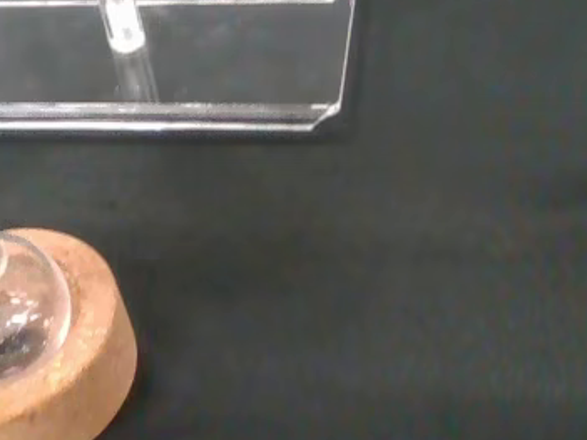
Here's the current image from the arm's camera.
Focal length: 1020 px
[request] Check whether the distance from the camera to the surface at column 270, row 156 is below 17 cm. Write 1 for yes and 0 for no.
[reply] 0
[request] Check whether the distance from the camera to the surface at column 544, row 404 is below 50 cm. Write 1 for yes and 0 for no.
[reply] 1
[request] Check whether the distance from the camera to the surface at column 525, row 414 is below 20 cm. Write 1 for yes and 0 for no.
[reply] 0
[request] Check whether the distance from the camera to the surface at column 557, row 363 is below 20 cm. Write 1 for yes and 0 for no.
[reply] 0
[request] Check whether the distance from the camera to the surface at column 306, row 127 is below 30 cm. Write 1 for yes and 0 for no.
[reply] 0
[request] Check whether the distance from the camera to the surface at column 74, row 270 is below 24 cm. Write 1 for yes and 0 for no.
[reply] 0
